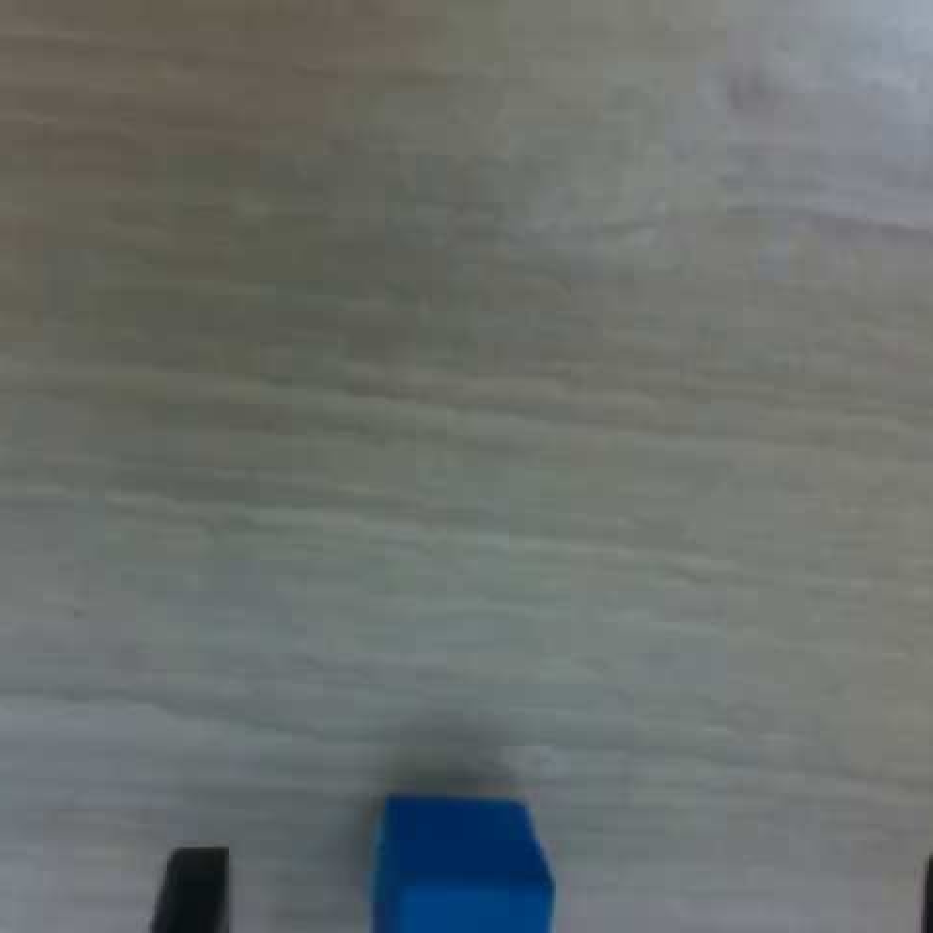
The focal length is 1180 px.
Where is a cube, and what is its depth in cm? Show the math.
Location: (459, 863)
Endpoints: (376, 863), (547, 863)
Apparent span = 547 - 376 = 171 px
Real span ~ 2.9 cm
Depth = focal length * real span / apparent span = 1180 * 2.9 / 171 = 20.0 cm
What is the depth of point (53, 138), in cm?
17.8
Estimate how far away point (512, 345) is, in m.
0.191
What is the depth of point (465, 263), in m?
0.186
